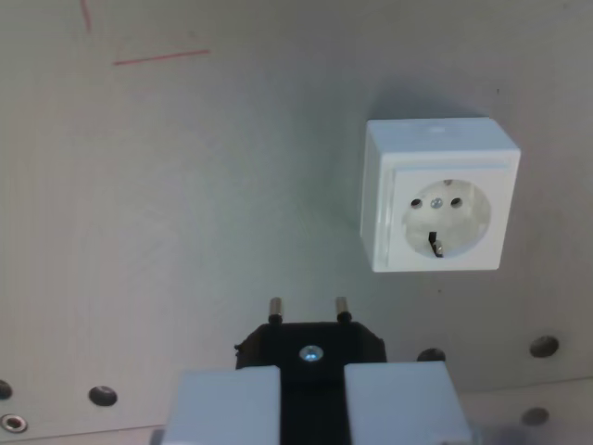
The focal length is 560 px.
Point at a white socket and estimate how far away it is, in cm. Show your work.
Position in the image: (439, 181)
Edge pixels: (440, 120), (440, 269)
Size in the image = 269 - 120 = 149 px
Real size ≈ 7.3 cm
Depth = focal length * real size / size in the image = 560 * 7.3 / 149 = 27.4 cm
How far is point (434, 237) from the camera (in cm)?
27.5
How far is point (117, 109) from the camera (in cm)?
27.9
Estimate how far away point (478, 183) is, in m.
0.246
